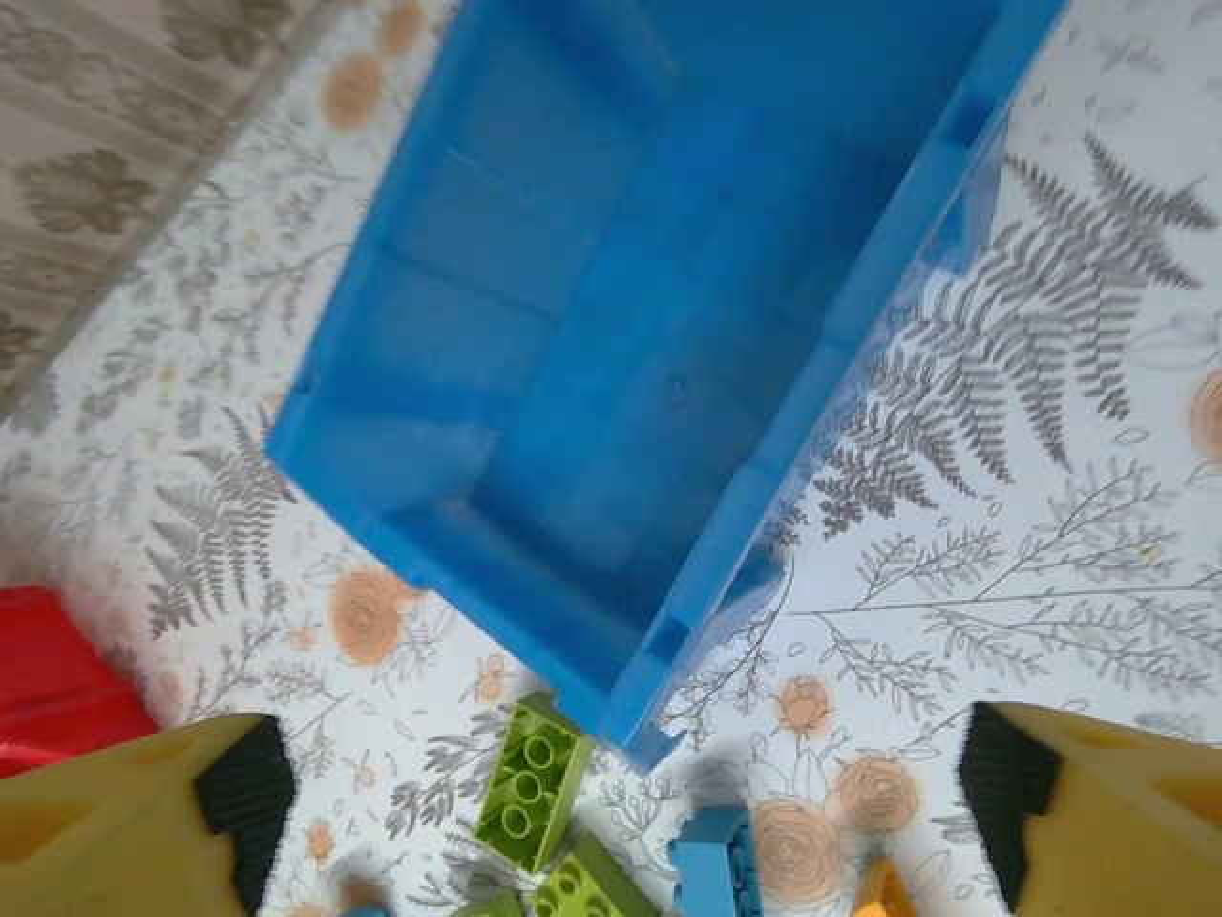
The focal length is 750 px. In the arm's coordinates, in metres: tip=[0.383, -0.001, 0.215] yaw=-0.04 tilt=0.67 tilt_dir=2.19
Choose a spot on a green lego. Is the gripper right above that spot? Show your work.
Green lego: at (535, 774)
Spot straight below the gripper: (858, 590)
Error right in the picture ≈ -0.127 m
Error up in the picture ≈ -0.076 m
Picture right, in the arm's axes = (cos(yaw), sin(yaw)) = (cos(-0.04), sin(-0.04)) = (0.999, -0.040)
Picture up, in the arm's axes = (-sin(yaw), cos(yaw)) = (0.040, 0.999)
Move = error right × picture right + error up × picture up = -0.127 × (0.999, -0.040) + (-0.076) × (0.040, 0.999) = (-0.130, -0.071) m
New position = tip + move = (0.383, -0.001) + (-0.130, -0.071) = (0.253, -0.072) m
Length of the move = √((-0.130)² + (-0.071)²) = 0.148 m
Lined up (within 0.02 m)? 0.148 ≥ 0.02, so no
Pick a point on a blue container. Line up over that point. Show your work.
Blue container: at (650, 287)
Spot straight below the gripper: (858, 590)
Error right in the picture ≈ -0.076 m
Error up in the picture ≈ 0.122 m
Picture right, in the arm's axes = (cos(yaw), sin(yaw)) = (cos(-0.04), sin(-0.04)) = (0.999, -0.040)
Picture up, in the arm's axes = (-sin(yaw), cos(yaw)) = (0.040, 0.999)
Move = error right × picture right + error up × picture up = -0.076 × (0.999, -0.040) + 0.122 × (0.040, 0.999) = (-0.071, 0.125) m
New position = tip + move = (0.383, -0.001) + (-0.071, 0.125) = (0.312, 0.124) m
Length of the move = √((-0.071)² + 0.125²) = 0.144 m
Lined up already (within 0.02 m)? 0.144 ≥ 0.02, so no
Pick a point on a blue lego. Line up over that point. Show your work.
Blue lego: at (715, 860)
Spot straight below the gripper: (858, 590)
Error right in the picture ≈ -0.048 m
Error up in the picture ≈ -0.093 m
Picture right, in the arm's axes = (cos(yaw), sin(yaw)) = (cos(-0.04), sin(-0.04)) = (0.999, -0.040)
Picture up, in the arm's axes = (-sin(yaw), cos(yaw)) = (0.040, 0.999)
Move = error right × picture right + error up × picture up = -0.048 × (0.999, -0.040) + (-0.093) × (0.040, 0.999) = (-0.052, -0.091) m
New position = tip + move = (0.383, -0.001) + (-0.052, -0.091) = (0.331, -0.092) m
Length of the move = √((-0.052)² + (-0.091)²) = 0.105 m
Lined up already (within 0.02 m)? 0.105 ≥ 0.02, so no
